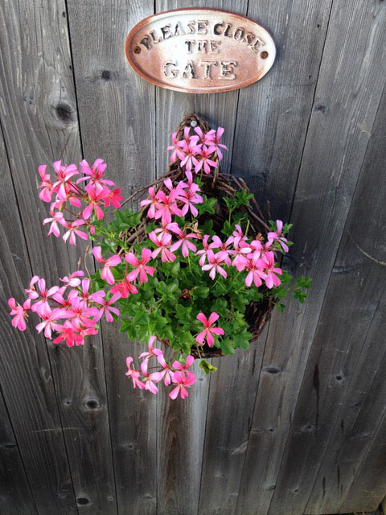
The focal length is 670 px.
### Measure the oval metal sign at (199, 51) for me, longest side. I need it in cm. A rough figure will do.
about 18 cm

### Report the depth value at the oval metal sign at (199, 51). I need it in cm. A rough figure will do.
about 81 cm

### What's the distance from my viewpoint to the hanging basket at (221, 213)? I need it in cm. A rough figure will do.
about 87 cm

